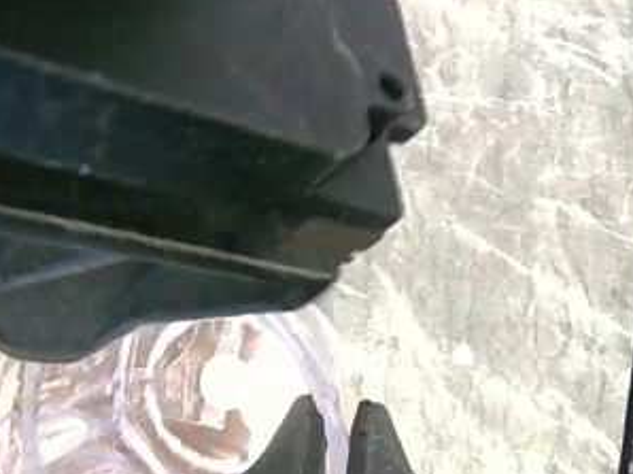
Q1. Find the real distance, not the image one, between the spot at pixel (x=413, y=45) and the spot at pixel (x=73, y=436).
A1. 23.2 cm

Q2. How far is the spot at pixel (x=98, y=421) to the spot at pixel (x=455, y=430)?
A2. 15.2 cm

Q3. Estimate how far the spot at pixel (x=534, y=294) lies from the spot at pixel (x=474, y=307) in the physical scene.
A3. 2.7 cm

